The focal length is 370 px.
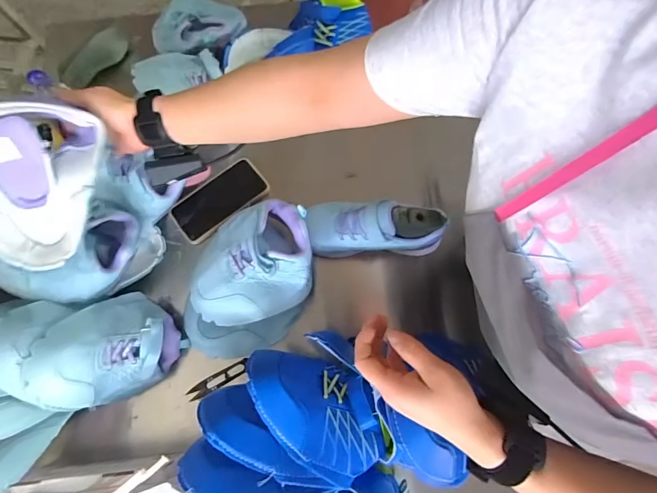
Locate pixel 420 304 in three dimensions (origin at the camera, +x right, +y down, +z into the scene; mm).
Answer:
(165, 103, 665)

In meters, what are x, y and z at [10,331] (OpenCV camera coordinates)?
(-0.392, 0.104, 0.459)

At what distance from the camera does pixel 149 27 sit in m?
0.714

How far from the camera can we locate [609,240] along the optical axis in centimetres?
21.9

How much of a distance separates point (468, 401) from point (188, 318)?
422mm

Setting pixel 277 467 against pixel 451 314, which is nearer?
pixel 277 467

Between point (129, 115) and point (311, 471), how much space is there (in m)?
0.453

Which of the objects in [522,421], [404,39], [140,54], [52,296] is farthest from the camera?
[140,54]

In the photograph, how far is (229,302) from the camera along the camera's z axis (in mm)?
519

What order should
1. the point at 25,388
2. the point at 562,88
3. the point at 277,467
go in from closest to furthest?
the point at 562,88 → the point at 277,467 → the point at 25,388

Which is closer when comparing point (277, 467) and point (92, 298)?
point (277, 467)

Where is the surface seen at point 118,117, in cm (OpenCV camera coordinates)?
(-24.1, -14.8, 42.8)

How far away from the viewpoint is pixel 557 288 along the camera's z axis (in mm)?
258

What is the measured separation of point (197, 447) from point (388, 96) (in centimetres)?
43.9

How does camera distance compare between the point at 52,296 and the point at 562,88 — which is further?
the point at 52,296

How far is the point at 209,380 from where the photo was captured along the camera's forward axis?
22.43 inches

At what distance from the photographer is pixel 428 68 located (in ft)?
0.902

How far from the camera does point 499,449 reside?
299mm

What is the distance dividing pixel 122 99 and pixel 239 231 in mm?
213

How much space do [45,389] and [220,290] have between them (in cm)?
23.8

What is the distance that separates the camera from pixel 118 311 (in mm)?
527

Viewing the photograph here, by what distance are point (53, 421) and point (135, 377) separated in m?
0.103

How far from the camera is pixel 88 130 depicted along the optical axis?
42.9 cm
